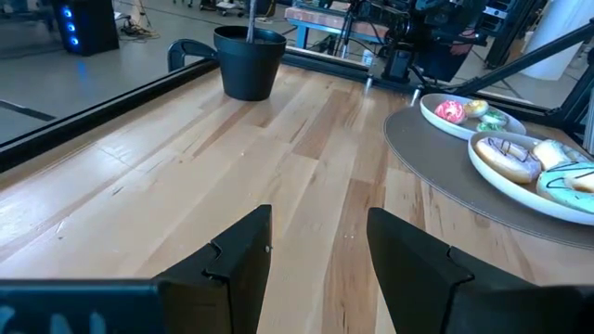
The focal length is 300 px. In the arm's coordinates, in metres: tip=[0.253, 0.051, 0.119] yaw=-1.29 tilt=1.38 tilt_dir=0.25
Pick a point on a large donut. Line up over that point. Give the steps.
Large donut: at (566, 182)
Where the gripper would land: below the picture
Offset right in the picture ≈ 0.325 m
Offset up in the picture ≈ 0.213 m
Picture right, in the arm's axes = (cos(yaw), sin(yaw)) = (cos(-1.29), sin(-1.29)) = (0.277, -0.961)
Picture up, in the arm's axes = (-sin(yaw), cos(yaw)) = (0.961, 0.277)
Move = offset right × picture right + offset up × picture up = 0.325 × (0.277, -0.961) + 0.213 × (0.961, 0.277) = (0.295, -0.253) m
Target = tip + move = (0.253, 0.051) + (0.295, -0.253) = (0.548, -0.202) m
Distance to move = √(0.295² + (-0.253)²) = 0.389 m
Lined up before the move (within 0.02 m)? 0.389 ≥ 0.02, so no
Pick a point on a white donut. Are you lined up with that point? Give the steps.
White donut: at (508, 158)
Where the gripper would land: below the picture
Offset right in the picture ≈ 0.285 m
Offset up in the picture ≈ 0.266 m
Picture right, in the arm's axes = (cos(yaw), sin(yaw)) = (cos(-1.29), sin(-1.29)) = (0.277, -0.961)
Picture up, in the arm's axes = (-sin(yaw), cos(yaw)) = (0.961, 0.277)
Move = offset right × picture right + offset up × picture up = 0.285 × (0.277, -0.961) + 0.266 × (0.961, 0.277) = (0.335, -0.200) m
Target = tip + move = (0.253, 0.051) + (0.335, -0.200) = (0.588, -0.149) m
Distance to move = √(0.335² + (-0.200)²) = 0.390 m
Lined up (within 0.02 m)? 0.390 ≥ 0.02, so no
